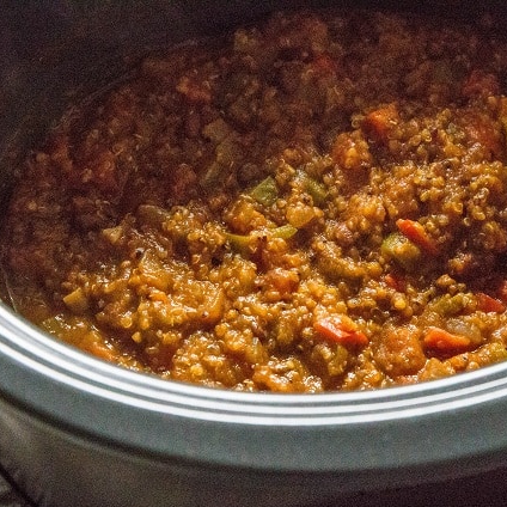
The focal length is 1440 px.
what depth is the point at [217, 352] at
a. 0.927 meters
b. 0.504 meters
b.
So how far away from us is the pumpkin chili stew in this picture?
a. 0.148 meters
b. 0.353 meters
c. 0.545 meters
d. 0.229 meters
c.
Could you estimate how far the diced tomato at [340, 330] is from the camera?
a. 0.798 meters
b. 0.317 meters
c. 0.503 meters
c.
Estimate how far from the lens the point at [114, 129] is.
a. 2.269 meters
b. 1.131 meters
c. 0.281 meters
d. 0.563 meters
d.
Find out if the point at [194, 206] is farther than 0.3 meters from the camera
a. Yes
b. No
a.
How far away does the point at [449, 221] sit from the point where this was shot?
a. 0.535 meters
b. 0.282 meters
a.
